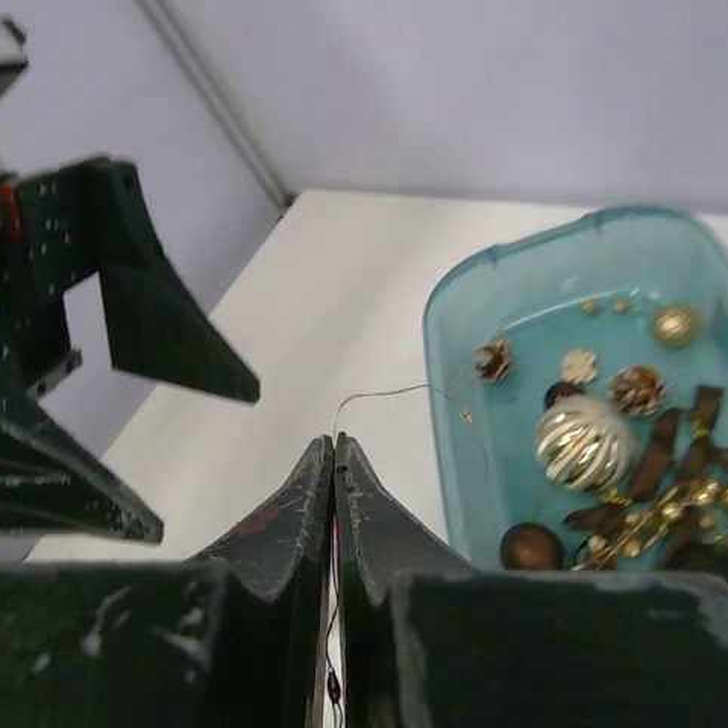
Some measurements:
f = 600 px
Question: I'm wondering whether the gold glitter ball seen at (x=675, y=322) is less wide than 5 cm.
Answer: Yes

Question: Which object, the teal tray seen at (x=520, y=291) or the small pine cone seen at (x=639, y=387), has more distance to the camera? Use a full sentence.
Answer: Given the teal tray seen at (x=520, y=291) and the small pine cone seen at (x=639, y=387), the farther one from the lens is the teal tray.

